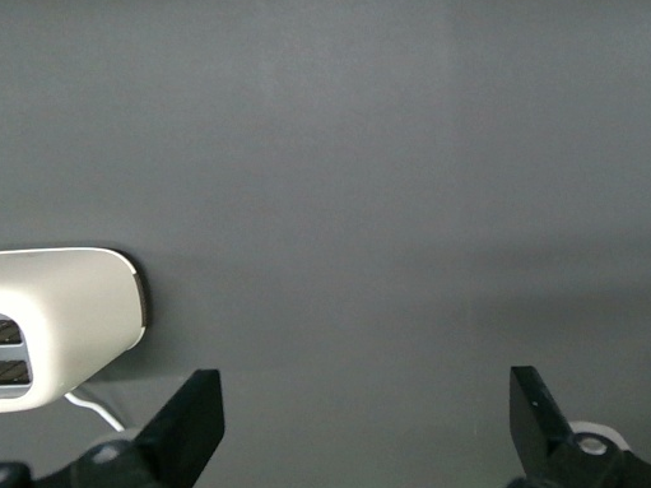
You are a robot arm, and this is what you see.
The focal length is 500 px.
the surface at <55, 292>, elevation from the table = 0.128 m
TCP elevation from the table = 0.428 m
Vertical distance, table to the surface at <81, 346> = 0.126 m
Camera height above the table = 0.579 m
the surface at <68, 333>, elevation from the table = 0.140 m
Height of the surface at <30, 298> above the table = 0.155 m
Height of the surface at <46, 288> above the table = 0.133 m
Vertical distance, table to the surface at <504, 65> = 0.000 m
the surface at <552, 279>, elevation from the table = 0.000 m
